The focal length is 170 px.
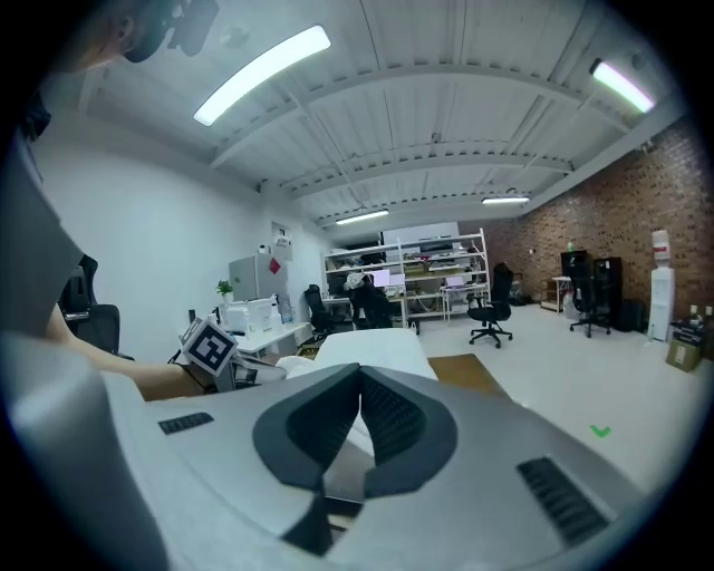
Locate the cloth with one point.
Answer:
[374,349]

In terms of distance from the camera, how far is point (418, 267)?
360.6cm

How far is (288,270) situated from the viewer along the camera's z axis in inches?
103.08

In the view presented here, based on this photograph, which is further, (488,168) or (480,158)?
(488,168)

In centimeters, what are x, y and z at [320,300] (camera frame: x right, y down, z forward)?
(-74.4, 31.0, 327.0)

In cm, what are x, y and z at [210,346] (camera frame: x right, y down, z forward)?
(-22.3, 9.3, 19.5)

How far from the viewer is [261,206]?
229.4 centimetres

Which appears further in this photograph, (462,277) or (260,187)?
(462,277)

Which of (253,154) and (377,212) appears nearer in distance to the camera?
(253,154)

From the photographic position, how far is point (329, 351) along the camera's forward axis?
1.984 ft

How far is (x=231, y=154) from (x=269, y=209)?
0.979 meters

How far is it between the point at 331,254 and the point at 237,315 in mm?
3215

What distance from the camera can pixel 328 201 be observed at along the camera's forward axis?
3380 mm

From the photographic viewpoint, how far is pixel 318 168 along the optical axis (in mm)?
2254

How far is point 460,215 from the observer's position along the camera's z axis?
3.760 meters

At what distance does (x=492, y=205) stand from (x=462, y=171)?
195.2cm

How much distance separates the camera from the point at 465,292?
3.659 m

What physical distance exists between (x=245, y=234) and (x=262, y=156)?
3.626ft
